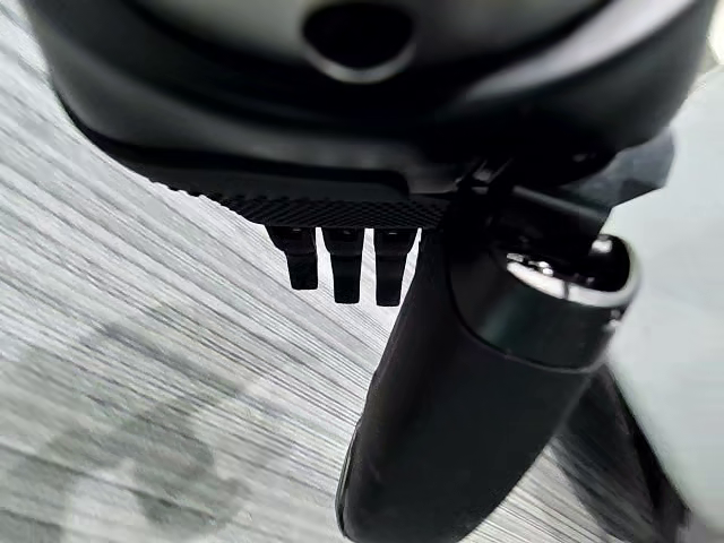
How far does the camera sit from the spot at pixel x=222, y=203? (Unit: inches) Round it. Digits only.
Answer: 3
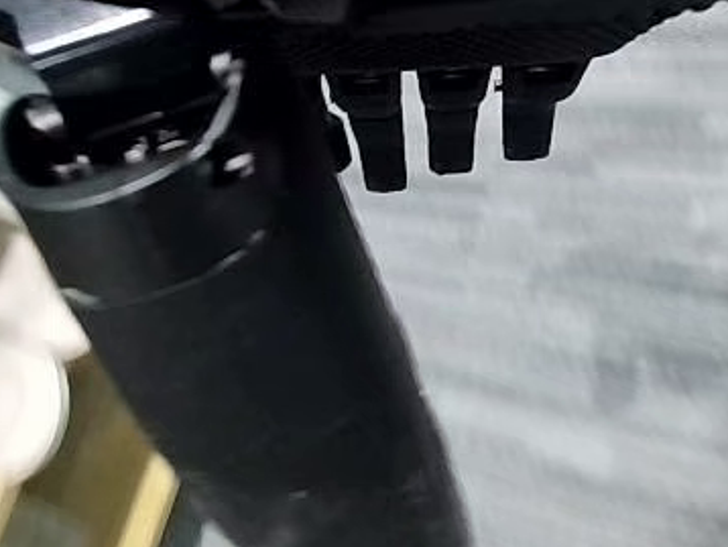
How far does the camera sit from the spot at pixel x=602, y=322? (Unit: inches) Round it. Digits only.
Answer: 26
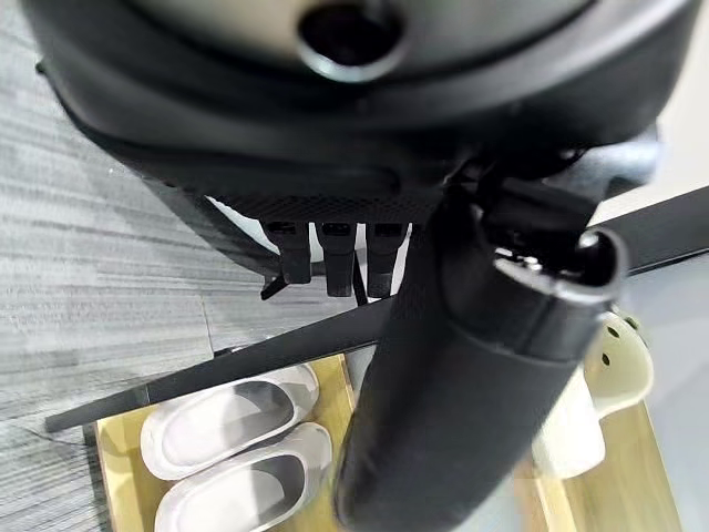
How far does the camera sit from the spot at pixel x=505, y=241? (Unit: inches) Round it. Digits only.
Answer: 2
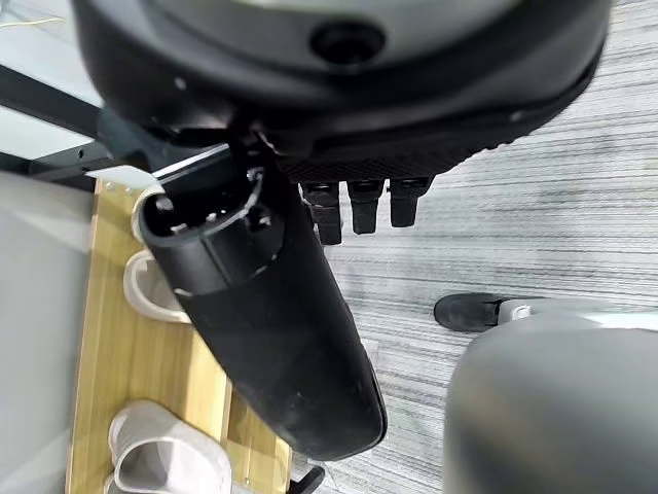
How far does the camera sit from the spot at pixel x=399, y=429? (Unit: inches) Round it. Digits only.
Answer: 24
